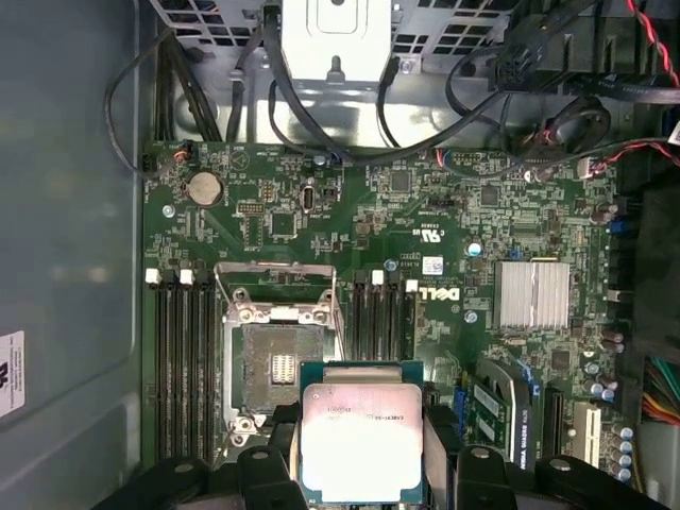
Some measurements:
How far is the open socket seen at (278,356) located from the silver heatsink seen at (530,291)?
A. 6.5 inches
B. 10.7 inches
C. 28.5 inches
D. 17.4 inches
A
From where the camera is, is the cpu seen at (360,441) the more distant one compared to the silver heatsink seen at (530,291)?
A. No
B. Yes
A
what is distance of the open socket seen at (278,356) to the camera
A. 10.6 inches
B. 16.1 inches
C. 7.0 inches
A
